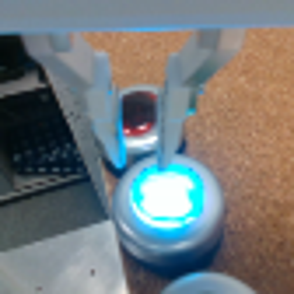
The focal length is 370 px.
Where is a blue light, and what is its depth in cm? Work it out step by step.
Pixel: (173, 197)
Opposite edges: (131, 196), (201, 196)
Apparent size = 201 − 131 = 70 px
Physical size ≈ 4.0 cm
Distance from the camera = focal length × physical size / apparent size = 370 × 4.0 / 70 = 21.1 cm
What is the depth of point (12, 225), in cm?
178.8
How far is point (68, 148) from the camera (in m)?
1.85
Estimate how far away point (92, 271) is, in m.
0.68
